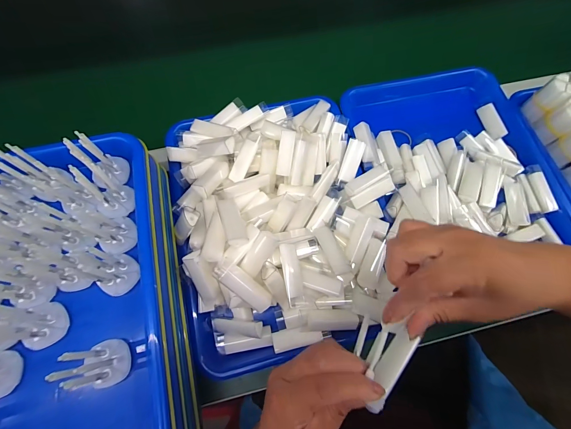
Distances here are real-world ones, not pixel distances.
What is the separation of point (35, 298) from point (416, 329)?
32.7cm

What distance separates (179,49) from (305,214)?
1789 millimetres

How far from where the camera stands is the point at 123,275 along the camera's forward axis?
10.59 inches

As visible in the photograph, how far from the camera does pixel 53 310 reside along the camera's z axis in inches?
10.23

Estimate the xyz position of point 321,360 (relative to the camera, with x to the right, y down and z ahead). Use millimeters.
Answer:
(26, 105, 207)

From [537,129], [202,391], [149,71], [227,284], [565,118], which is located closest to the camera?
[227,284]

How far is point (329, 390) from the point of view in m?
0.20

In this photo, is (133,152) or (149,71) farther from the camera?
(149,71)

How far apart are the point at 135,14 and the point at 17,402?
181.6 centimetres

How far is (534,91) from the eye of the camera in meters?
0.41

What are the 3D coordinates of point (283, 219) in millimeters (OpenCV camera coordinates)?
(-3, 6, 336)

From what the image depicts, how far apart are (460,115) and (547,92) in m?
0.10

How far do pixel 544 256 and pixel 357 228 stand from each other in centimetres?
17.0

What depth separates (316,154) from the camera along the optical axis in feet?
1.24

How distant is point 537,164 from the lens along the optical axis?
39.2 centimetres

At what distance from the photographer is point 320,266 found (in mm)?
335

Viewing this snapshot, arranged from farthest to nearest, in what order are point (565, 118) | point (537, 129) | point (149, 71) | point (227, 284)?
1. point (149, 71)
2. point (537, 129)
3. point (565, 118)
4. point (227, 284)

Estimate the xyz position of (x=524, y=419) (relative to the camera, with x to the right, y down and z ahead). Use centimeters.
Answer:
(22.4, 19.2, 26.9)

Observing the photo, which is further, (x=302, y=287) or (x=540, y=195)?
(x=540, y=195)

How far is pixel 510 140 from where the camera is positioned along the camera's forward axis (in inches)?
16.55

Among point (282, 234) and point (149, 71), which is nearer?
point (282, 234)

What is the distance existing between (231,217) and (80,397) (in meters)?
0.20

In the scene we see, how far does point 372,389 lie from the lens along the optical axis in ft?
0.64
